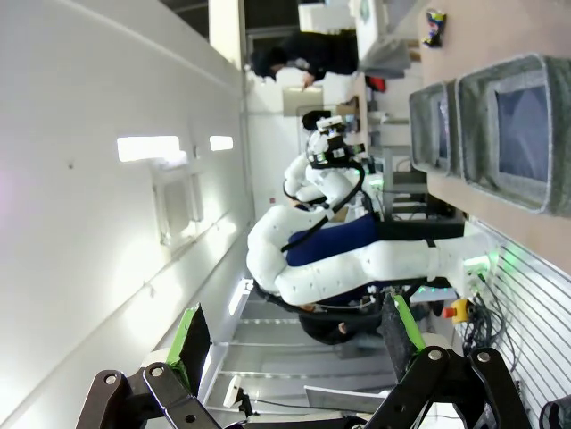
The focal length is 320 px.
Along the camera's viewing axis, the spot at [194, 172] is 10.4 ft out.
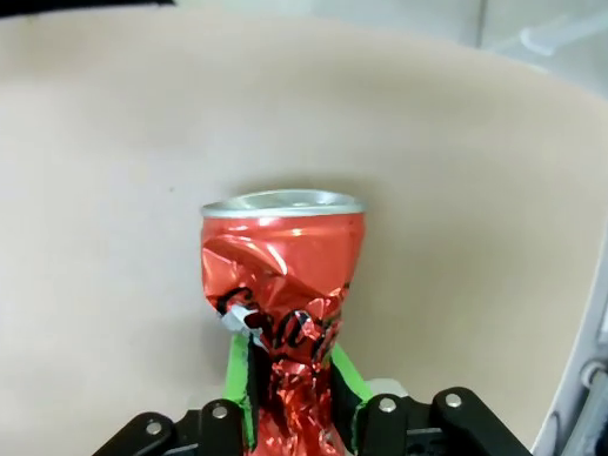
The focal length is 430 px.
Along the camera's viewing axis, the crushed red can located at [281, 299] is 0.4 ft out.
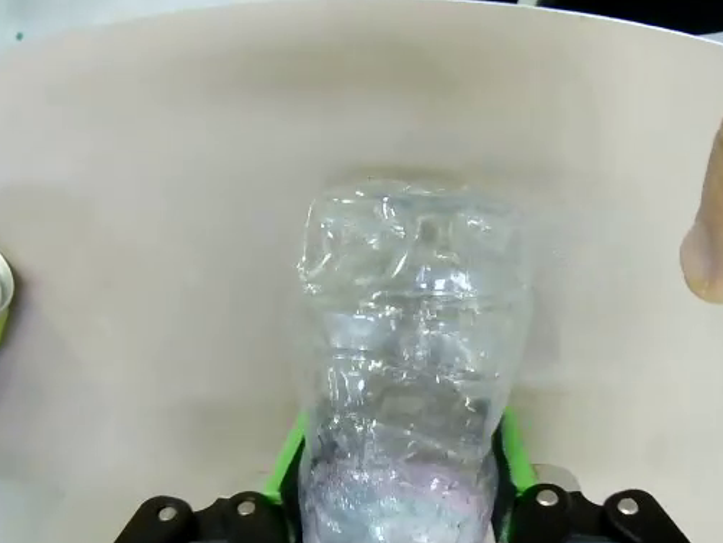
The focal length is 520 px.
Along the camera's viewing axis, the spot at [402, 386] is 0.4 ft out.
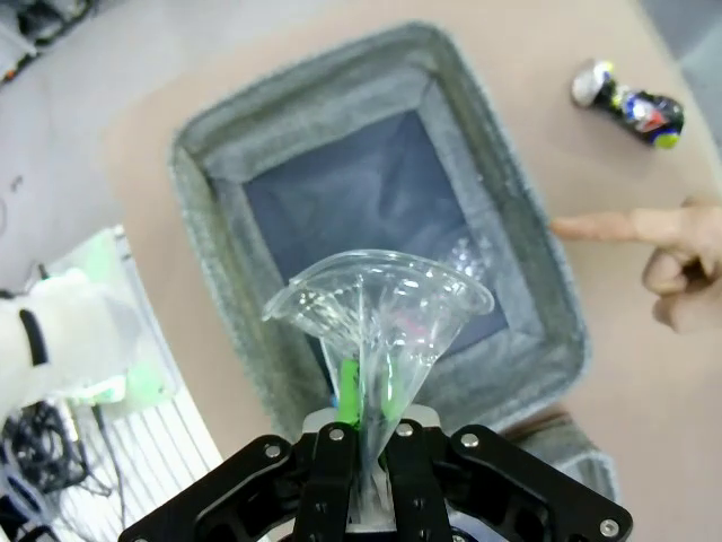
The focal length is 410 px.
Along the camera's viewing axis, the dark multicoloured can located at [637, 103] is 1.0 ft out.
